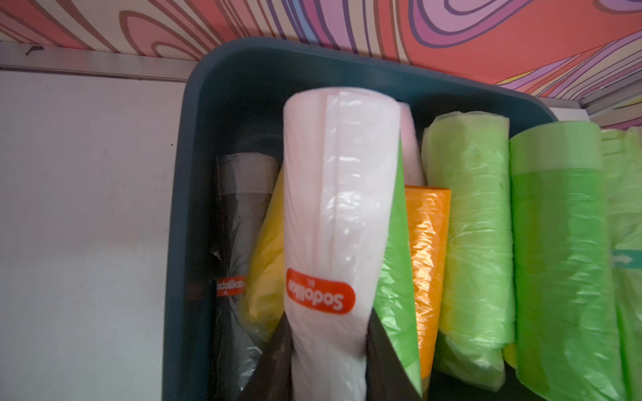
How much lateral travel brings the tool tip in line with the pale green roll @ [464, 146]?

The lateral offset of the pale green roll @ [464, 146] from the gripper fingertips is 10 cm to the right.

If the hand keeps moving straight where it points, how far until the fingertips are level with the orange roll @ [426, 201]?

Counting only the direction the gripper points, the orange roll @ [426, 201] is ahead of the jaw tips by 6 cm.

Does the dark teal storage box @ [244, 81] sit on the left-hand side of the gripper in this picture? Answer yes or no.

Yes.

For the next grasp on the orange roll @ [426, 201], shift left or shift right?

In the photo, the orange roll @ [426, 201] is found to the right of the gripper.

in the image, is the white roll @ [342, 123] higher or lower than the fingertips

The white roll @ [342, 123] is higher in the image.

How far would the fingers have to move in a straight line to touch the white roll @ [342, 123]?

The separation between the fingertips and the white roll @ [342, 123] measures 8 cm.

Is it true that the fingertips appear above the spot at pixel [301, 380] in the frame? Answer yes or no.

Yes.

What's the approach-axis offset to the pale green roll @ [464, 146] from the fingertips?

The forward distance from the fingertips along the approach axis to the pale green roll @ [464, 146] is 9 cm.

